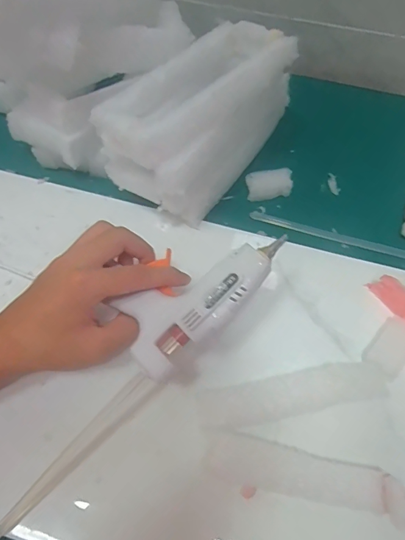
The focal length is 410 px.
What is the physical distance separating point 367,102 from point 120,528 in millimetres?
554

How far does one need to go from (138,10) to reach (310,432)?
416mm

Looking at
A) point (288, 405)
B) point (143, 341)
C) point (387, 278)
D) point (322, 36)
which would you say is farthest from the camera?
point (322, 36)

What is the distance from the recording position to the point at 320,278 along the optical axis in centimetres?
39.5

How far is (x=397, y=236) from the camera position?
0.434 metres

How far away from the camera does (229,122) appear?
1.214 feet

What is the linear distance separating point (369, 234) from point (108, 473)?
1.105 ft

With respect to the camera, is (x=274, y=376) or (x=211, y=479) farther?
(x=274, y=376)

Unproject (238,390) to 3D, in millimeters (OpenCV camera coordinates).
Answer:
(30, 99, 339)

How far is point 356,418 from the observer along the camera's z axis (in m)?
0.331

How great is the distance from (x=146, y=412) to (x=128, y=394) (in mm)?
21

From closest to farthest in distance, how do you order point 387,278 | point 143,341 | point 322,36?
1. point 143,341
2. point 387,278
3. point 322,36

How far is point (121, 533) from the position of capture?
0.297m

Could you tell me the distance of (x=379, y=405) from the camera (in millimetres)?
335

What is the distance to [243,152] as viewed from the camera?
43.2 cm

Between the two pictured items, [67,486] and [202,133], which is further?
[202,133]

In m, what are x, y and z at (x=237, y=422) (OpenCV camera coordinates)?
(0.028, 0.121, 0.327)

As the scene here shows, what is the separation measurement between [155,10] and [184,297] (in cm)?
31.2

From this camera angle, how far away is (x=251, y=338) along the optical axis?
14.32 inches

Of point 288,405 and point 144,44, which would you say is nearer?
point 288,405

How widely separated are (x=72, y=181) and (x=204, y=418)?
29.6 centimetres

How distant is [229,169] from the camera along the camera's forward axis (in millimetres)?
419

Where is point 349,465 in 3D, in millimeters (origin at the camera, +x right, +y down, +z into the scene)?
(112, 149, 314)
